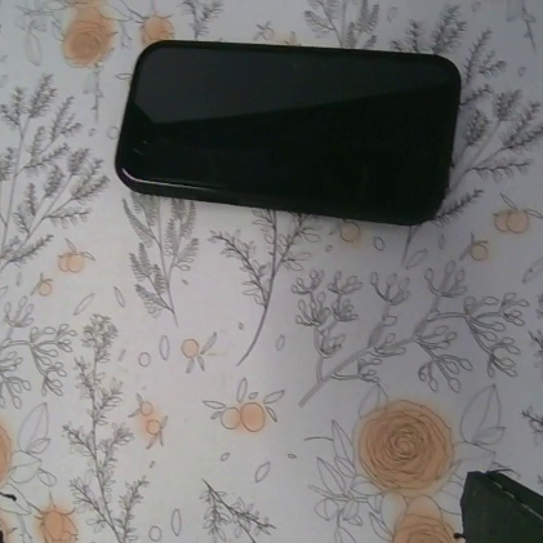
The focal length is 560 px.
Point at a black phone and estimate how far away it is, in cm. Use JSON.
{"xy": [305, 129], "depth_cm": 24.8}
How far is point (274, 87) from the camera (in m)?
0.254
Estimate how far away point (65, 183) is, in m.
0.283
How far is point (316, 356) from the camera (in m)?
0.245
